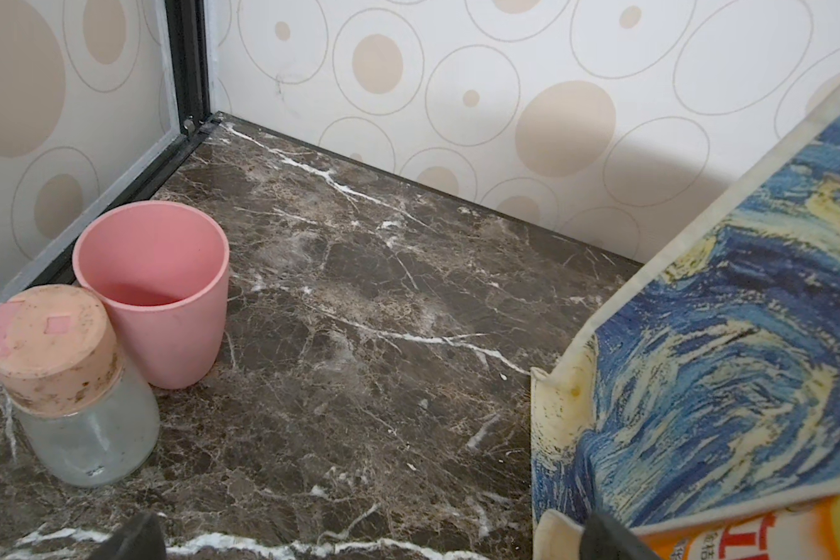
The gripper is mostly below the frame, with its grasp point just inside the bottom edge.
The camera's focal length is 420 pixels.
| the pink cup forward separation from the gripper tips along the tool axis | 0.190 m. |
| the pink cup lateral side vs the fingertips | Left. |
